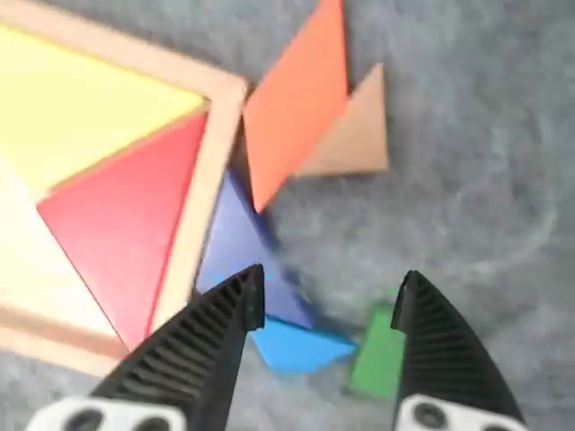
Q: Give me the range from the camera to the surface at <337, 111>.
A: 13.5 centimeters
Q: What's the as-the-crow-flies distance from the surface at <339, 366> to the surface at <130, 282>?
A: 8.8 centimeters
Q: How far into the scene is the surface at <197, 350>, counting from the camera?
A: 9.4 centimeters
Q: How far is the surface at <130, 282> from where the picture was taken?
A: 15.2 centimeters
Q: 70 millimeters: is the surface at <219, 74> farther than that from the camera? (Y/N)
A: Y
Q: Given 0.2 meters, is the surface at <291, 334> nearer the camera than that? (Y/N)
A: Y
